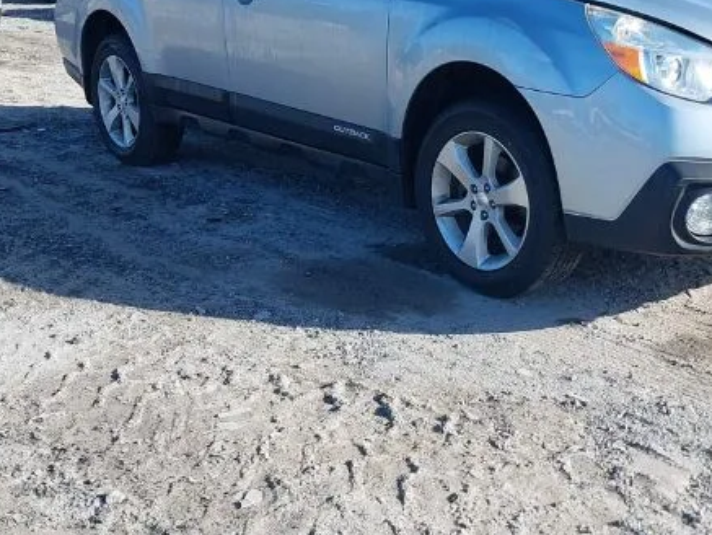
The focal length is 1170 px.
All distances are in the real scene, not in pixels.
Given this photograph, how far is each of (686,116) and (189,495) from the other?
2.07m

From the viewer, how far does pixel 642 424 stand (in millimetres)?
3685

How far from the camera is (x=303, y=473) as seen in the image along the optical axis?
3515mm

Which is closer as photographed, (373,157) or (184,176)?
(373,157)

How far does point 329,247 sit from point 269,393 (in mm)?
1628

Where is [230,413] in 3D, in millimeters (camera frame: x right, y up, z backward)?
(-412, -482, -3924)

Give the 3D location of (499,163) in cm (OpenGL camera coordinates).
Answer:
(57, 41, -465)

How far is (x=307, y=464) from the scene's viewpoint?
357cm

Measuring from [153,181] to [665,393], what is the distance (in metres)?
3.87

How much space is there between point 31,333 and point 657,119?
253 cm

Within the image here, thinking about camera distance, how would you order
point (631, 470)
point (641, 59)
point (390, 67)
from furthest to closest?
point (390, 67), point (641, 59), point (631, 470)

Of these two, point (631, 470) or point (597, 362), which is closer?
point (631, 470)

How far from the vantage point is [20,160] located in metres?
7.52

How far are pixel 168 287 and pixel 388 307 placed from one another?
1.01 meters

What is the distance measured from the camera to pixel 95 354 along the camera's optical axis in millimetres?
4450

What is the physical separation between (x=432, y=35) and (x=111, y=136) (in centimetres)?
323

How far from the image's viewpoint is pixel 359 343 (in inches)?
175

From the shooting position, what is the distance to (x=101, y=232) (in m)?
5.95

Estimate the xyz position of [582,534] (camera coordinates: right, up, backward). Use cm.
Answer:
(61, -71, -311)

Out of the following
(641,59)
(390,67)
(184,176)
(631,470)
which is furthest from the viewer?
(184,176)

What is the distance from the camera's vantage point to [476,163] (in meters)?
4.78

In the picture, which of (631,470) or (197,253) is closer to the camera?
(631,470)

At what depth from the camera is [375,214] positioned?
6.09m
